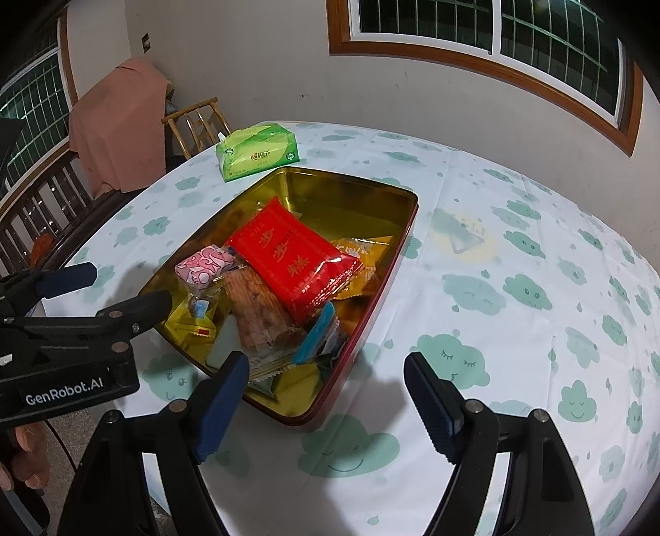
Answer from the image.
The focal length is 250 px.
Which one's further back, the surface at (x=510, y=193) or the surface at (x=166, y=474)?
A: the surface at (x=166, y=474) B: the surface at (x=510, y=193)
B
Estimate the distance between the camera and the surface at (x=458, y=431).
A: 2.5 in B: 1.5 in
A
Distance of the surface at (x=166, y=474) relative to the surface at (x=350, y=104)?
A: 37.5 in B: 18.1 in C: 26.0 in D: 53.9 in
D
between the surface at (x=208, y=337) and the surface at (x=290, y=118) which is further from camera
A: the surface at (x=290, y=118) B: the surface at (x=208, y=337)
A
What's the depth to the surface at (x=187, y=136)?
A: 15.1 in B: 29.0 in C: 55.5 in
C
